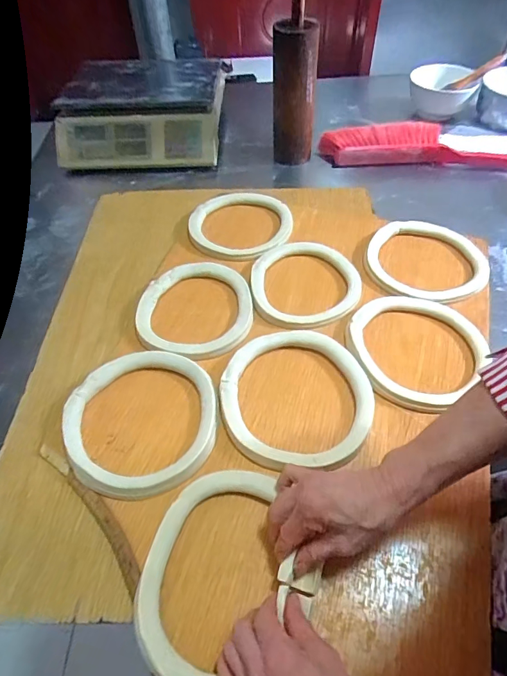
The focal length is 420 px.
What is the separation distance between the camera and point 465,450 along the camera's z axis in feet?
1.102

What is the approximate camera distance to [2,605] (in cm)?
40.1

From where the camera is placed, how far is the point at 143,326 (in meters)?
0.597

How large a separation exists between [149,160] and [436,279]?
25.39 inches

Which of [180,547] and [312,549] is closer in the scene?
[312,549]

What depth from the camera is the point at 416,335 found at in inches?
23.09

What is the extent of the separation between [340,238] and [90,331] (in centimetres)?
44.3

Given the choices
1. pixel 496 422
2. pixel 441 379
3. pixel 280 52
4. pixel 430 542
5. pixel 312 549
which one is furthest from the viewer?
pixel 280 52

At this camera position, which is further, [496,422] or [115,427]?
[115,427]

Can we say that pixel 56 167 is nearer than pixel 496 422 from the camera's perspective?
No

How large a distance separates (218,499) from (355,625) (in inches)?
6.81

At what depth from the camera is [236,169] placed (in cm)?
90.4

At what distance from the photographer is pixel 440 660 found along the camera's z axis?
35.6 centimetres

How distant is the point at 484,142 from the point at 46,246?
0.949 meters

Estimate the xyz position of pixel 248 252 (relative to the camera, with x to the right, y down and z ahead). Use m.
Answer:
(-0.009, -0.145, 0.702)

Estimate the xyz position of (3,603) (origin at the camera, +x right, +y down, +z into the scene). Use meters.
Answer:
(-0.241, 0.257, 0.401)

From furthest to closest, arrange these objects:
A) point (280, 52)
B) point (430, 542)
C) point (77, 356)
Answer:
1. point (280, 52)
2. point (77, 356)
3. point (430, 542)

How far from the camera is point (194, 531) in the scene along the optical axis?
0.441 m

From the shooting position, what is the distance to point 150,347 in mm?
579

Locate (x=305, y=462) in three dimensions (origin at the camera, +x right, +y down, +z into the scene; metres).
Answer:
(0.058, 0.137, 0.457)

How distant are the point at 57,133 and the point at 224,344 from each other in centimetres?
68.5

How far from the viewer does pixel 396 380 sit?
1.737 ft

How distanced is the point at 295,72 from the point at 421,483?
71.1cm
